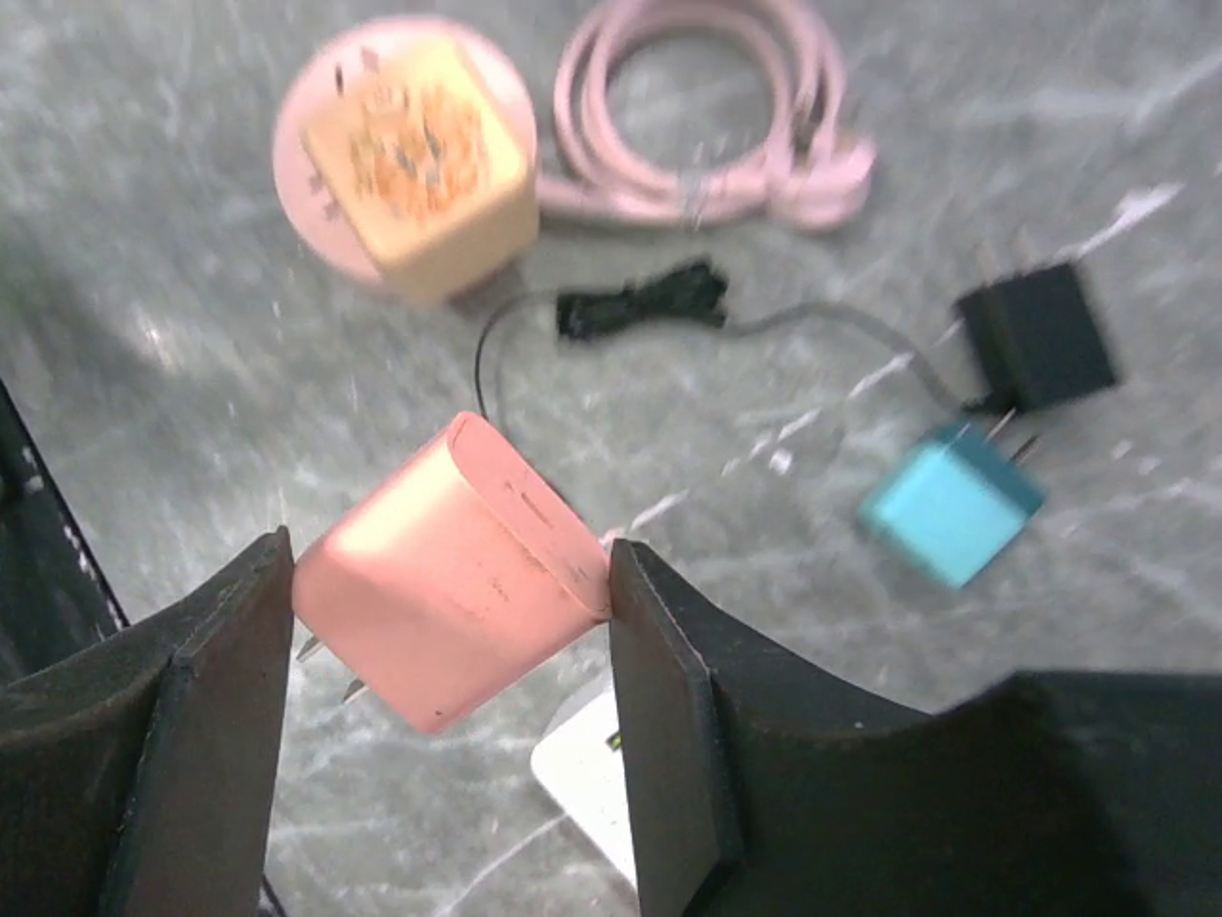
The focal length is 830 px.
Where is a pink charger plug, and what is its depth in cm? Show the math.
Location: (449, 591)
Opposite edges: (355, 673), (556, 497)
Apparent size = √((556 - 355)² + (673 - 497)²) = 267 px
Actual size ≈ 4.6 cm
Distance from the camera = focal length · actual size / apparent size = 830 · 4.6 / 267 = 14.3 cm
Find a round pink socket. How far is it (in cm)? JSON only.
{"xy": [359, 48], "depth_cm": 31.3}
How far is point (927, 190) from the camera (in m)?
0.316
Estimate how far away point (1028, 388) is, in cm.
28.2
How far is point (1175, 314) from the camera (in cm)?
30.3
